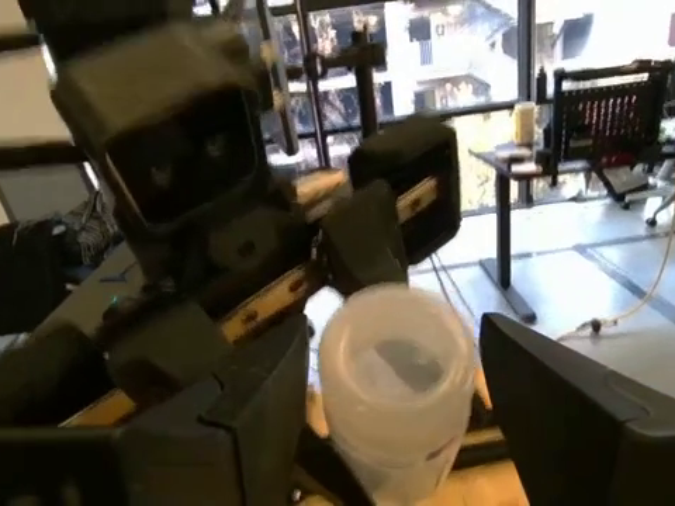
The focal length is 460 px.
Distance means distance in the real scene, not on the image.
Can you estimate how far point (611, 239) is from point (220, 267)? A rough figure will do.
Answer:
335 cm
Find the real distance, not the image one, between point (345, 331) and point (245, 318). A rough figure will do.
Answer:
6 cm
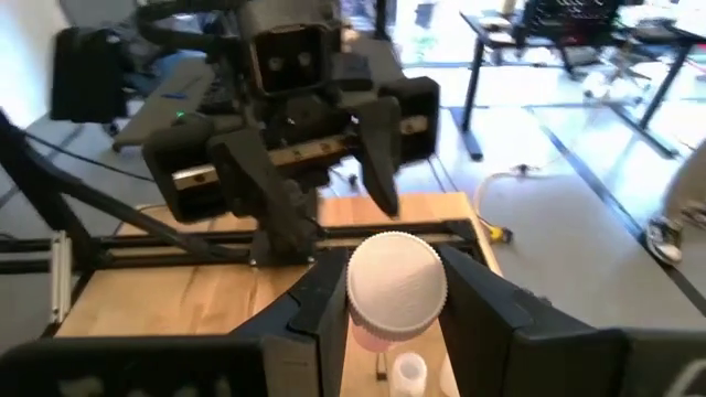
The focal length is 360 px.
Can you estimate how far point (554, 120) is from point (566, 164)? A rough figure will do.
Answer:
61 cm
Find the real distance, not the image one, between point (98, 366) and point (643, 90). A rough figure will do.
Answer:
401 cm
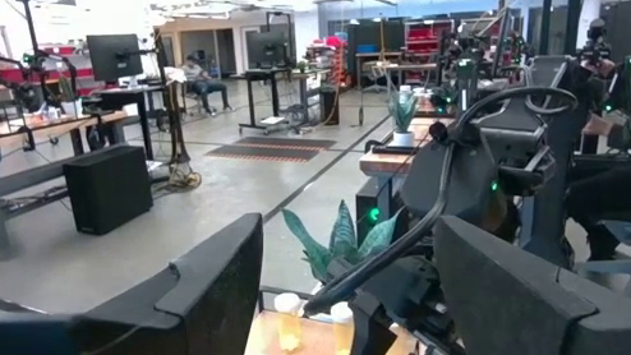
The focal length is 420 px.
Can you estimate how far point (54, 42) is from point (431, 308)? A rough figure will do.
Answer:
574 cm
Find the real distance, not the image one, between point (194, 19) and point (215, 227). A rough figure will do.
Answer:
372 cm
